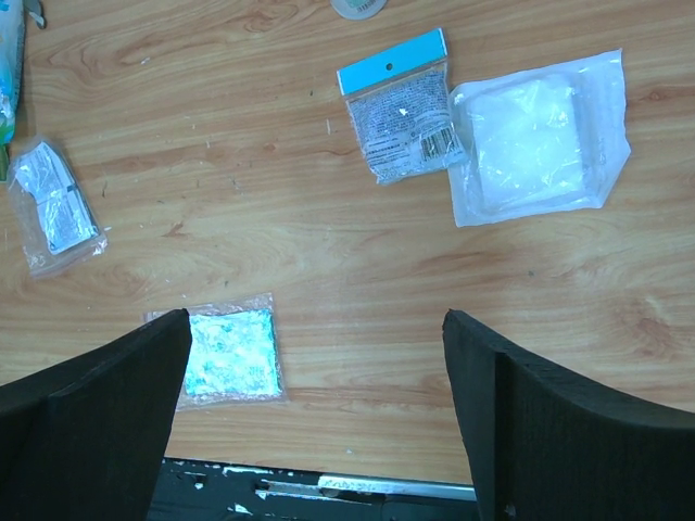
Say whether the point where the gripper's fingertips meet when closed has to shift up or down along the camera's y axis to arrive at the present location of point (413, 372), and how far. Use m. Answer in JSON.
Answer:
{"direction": "down", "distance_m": 0.064}

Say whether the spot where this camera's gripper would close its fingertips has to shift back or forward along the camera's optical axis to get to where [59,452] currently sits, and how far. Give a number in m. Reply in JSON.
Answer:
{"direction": "back", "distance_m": 0.072}

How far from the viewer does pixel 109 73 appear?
1.330 ft

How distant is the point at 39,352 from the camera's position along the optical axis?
1.489ft

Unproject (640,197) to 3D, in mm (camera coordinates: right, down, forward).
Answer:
(182, -40, 293)

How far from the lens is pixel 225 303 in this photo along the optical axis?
1.269ft

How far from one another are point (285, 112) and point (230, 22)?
88mm

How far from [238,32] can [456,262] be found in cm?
24.8

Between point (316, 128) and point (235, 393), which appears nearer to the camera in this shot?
point (316, 128)

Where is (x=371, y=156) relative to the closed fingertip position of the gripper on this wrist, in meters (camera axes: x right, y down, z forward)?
(0.027, -0.090, 0.173)

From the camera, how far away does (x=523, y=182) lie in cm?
29.7

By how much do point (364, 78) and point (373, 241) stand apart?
0.12 meters

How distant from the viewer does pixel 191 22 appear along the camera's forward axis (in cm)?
37.8

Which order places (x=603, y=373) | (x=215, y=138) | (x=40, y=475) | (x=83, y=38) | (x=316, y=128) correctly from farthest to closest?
1. (x=83, y=38)
2. (x=215, y=138)
3. (x=316, y=128)
4. (x=603, y=373)
5. (x=40, y=475)

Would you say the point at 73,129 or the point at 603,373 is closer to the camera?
the point at 603,373

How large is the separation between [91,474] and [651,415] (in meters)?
0.10

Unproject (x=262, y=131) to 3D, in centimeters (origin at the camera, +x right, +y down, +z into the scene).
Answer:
(-6.8, -10.2, 36.6)

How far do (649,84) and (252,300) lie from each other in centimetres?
31.1

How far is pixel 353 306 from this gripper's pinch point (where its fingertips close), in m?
0.21

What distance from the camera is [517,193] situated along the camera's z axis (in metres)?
0.30

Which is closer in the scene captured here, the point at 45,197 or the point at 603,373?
the point at 603,373

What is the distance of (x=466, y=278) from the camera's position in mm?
328

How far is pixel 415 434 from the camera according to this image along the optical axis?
0.35m

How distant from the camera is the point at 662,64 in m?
0.28

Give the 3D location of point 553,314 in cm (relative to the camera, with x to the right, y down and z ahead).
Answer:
(13.6, 3.6, 31.3)

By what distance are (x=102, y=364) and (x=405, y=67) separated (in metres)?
0.29

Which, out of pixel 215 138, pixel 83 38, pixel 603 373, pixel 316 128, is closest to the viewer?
pixel 603 373
